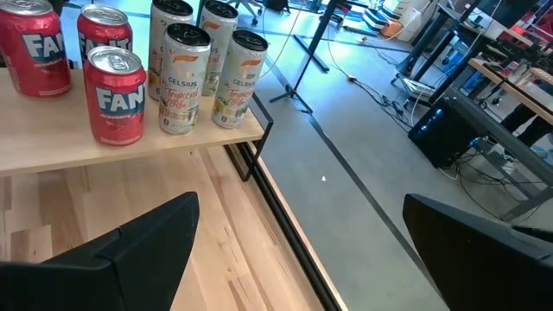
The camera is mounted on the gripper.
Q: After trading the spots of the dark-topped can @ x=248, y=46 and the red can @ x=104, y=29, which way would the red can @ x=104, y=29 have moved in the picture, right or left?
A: Right.
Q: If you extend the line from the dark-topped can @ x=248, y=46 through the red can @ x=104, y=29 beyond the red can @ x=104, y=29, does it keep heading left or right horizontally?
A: Left.
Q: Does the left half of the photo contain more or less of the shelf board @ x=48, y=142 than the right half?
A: More.
